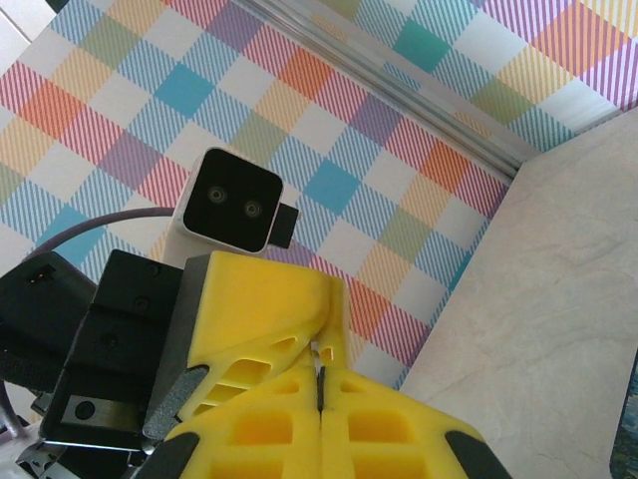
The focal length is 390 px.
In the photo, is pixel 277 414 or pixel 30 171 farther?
pixel 30 171

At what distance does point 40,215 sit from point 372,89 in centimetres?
68.5

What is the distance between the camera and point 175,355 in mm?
113

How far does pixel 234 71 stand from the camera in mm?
788

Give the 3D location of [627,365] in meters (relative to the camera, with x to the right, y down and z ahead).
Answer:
(0.265, 0.106, 0.329)

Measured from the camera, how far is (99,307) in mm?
142

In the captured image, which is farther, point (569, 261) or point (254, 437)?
point (569, 261)

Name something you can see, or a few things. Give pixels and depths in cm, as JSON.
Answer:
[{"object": "key", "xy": [316, 351], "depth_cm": 10.3}]

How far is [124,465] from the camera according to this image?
229 mm

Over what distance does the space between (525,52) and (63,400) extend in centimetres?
69.6

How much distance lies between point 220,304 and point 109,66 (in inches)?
32.73

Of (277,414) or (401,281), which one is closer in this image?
(277,414)

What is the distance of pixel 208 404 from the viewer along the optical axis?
0.11 m

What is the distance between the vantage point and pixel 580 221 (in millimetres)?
500

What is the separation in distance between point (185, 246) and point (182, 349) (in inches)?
3.21

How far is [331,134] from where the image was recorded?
2.616 feet

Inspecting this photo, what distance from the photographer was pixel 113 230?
706mm

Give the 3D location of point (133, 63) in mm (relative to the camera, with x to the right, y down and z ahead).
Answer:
(-356, -348, 762)
